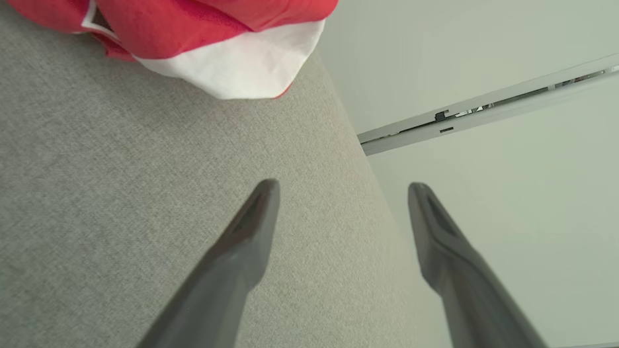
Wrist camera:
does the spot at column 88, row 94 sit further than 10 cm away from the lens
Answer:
yes
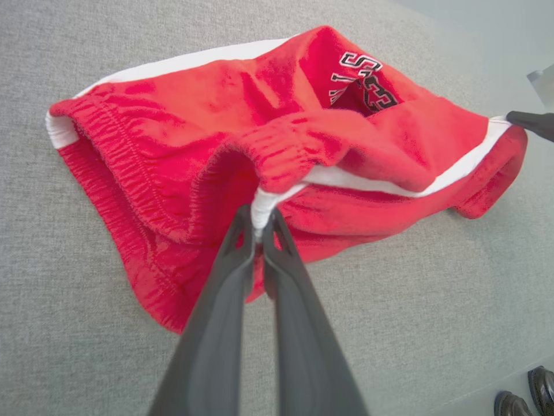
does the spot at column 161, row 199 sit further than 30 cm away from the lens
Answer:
no
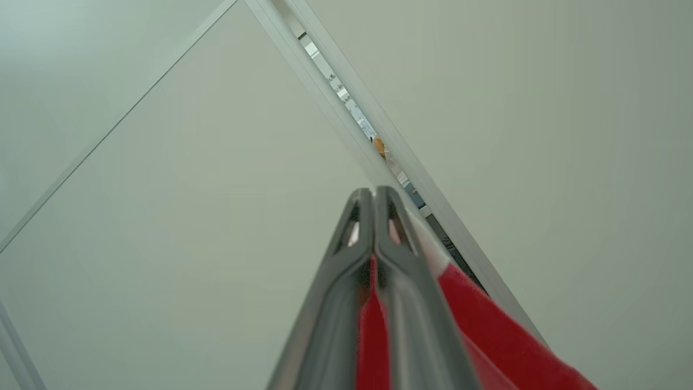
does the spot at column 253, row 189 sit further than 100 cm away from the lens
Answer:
no
